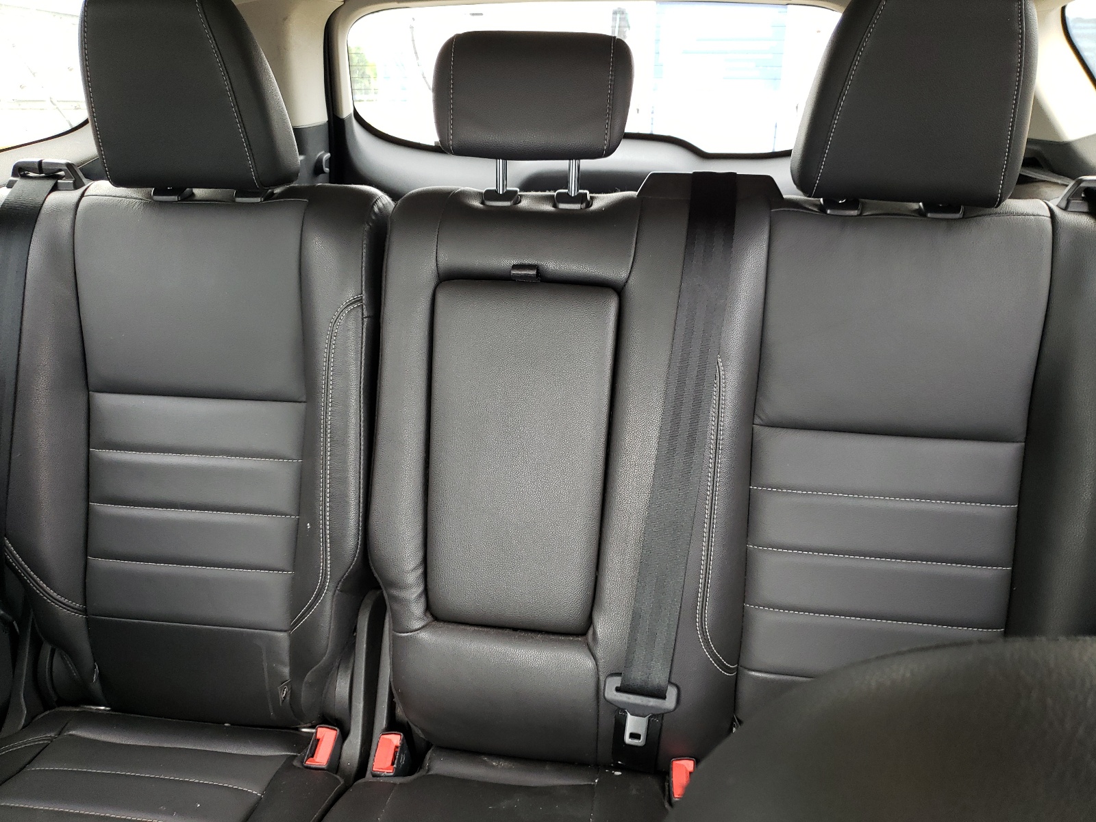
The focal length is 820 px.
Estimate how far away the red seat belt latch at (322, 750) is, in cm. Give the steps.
Edge pixels: (326, 725), (319, 769)
Real size ≈ 4.7 cm
Size in pixels = √((326 - 319)² + (769 - 725)²) = 45 px
Depth = focal length × real size / size in pixels = 820 × 4.7 / 45 = 85.6 cm
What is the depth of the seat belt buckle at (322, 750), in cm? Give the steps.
Edge pixels: (328, 725), (319, 769)
Real size ≈ 4.8 cm
Size in pixels = √((328 - 319)² + (769 - 725)²) = 45 px
Depth = focal length × real size / size in pixels = 820 × 4.8 / 45 = 87.5 cm
